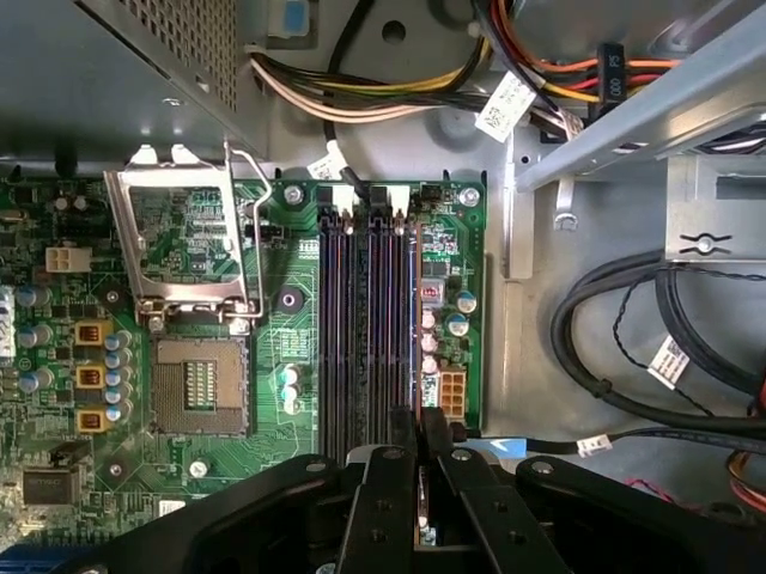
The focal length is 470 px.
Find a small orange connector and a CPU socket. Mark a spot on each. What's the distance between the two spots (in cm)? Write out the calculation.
Small orange connector: at (453, 388), depth ≈ 18.6 cm
CPU socket: at (201, 383), depth ≈ 19.7 cm
Gap in the image plane ≈ 10.3 cm
Depth gap = 19.7 - 18.6 = 1.1 cm
Straight-line distance = √(gap in the image plane² + depth gap²) = √(10.3² + 1.1²) = 10.4 cm
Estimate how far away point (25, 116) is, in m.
0.141
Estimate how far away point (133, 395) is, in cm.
19.8
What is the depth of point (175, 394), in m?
0.196
